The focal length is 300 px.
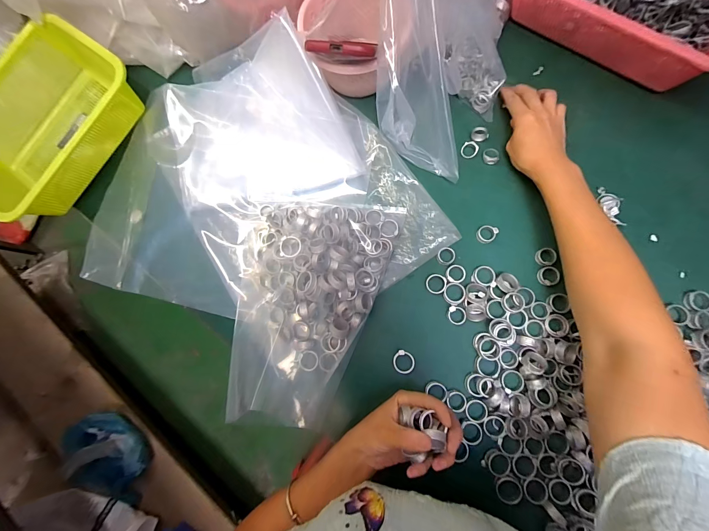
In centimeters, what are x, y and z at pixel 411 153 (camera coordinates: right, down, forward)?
(8.2, -16.0, 42.4)

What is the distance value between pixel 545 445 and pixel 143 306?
4.283 ft

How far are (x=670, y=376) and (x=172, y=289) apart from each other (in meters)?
0.54

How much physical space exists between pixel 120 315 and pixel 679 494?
1.45m

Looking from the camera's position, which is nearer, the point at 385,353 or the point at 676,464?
the point at 676,464

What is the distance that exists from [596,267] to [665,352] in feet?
0.28

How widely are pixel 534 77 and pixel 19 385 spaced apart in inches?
71.14

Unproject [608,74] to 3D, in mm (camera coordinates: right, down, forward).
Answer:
(368, -277, 433)

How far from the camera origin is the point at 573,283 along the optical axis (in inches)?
12.23

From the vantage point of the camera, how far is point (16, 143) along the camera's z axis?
17.92 inches

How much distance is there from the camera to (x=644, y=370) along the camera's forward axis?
0.24 meters

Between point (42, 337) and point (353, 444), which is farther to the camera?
point (42, 337)

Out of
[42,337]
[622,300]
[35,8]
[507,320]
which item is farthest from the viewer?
[42,337]

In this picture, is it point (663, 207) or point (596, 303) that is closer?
point (596, 303)

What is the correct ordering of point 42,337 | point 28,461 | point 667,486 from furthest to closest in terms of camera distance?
point 42,337 → point 28,461 → point 667,486

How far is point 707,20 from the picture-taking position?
1.248 feet

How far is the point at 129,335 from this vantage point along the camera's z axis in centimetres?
113.5

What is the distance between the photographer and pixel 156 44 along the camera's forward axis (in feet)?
1.51

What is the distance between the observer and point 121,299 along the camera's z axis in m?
1.14

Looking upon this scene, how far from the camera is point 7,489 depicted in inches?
36.51

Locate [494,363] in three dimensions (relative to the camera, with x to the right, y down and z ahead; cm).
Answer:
(17.3, 12.2, 37.0)

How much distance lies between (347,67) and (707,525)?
19.57 inches

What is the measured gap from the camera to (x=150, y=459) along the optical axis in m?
0.89
